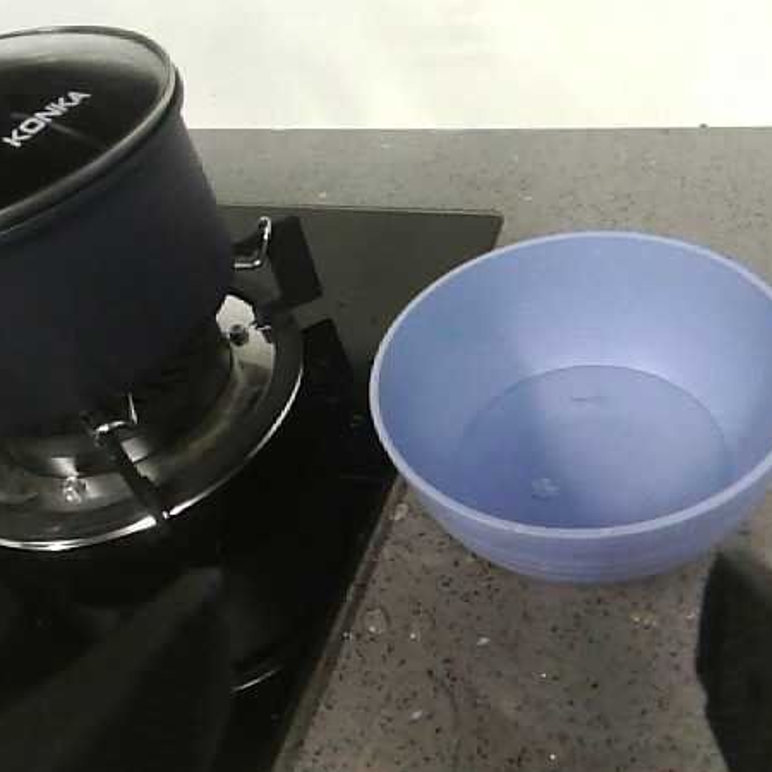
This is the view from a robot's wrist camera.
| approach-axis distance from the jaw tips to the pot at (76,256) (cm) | 18 |
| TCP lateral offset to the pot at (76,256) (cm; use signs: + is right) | -13 |
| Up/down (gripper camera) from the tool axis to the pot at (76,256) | up |
